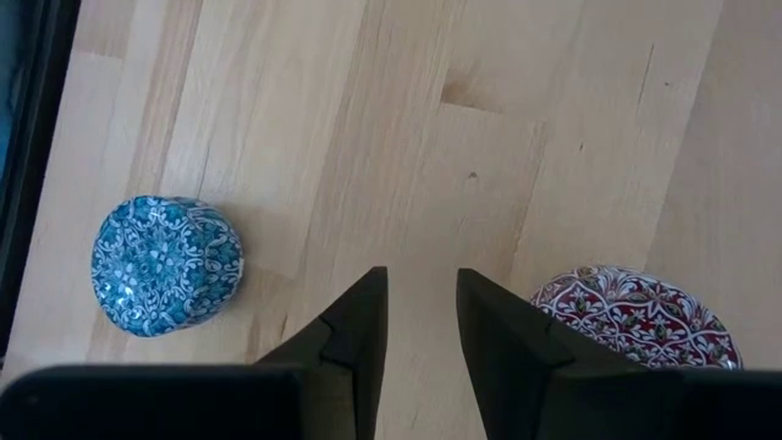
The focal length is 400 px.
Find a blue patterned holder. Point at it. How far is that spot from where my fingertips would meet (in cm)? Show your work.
Where the fingertips would meet: at (428, 286), depth ≈ 10.9 cm
Blue patterned holder: at (168, 264), depth ≈ 16.1 cm
Ahead = object depth − fingertip depth = 16.1 − 10.9 = 5.2 cm
Right of the fingertips ≈ -10.1 cm
Down from the fingertips ≈ 0.0 cm
Straight-line distance = √(ahead² + right² + down²) = √(5.2² + (-10.1)² + 0.0²) = 11.4 cm
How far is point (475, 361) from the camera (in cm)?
8.8
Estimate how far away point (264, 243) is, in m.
0.186
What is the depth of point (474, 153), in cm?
16.1
